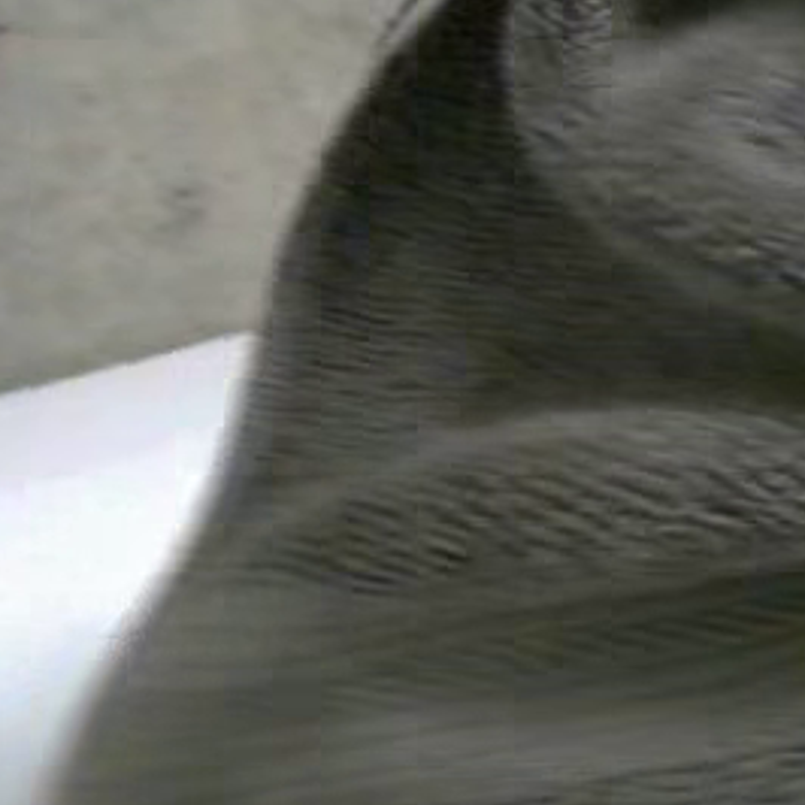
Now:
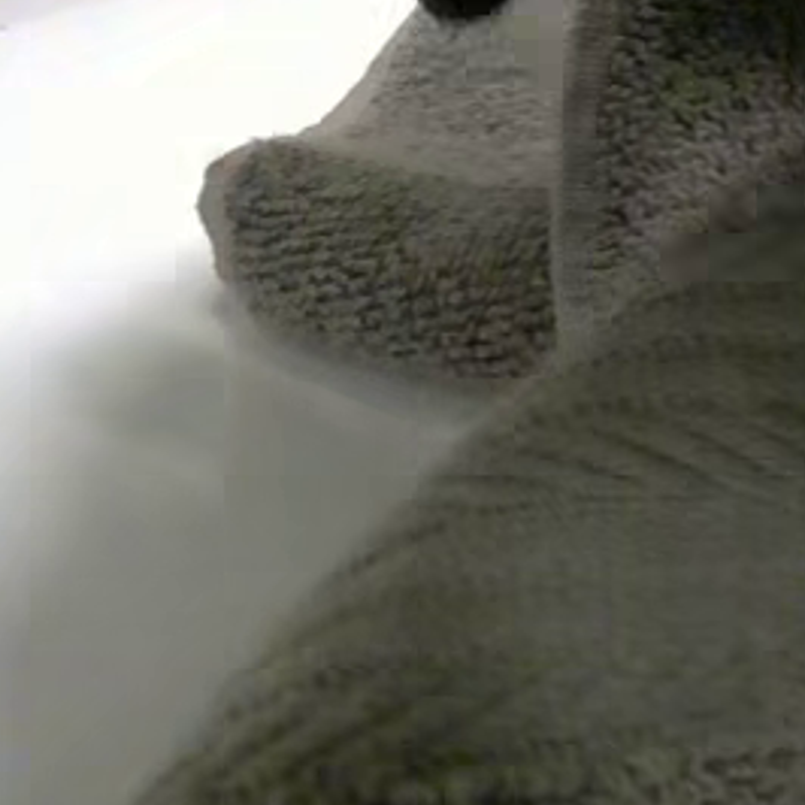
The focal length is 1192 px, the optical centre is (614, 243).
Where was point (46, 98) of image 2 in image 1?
[84, 574]
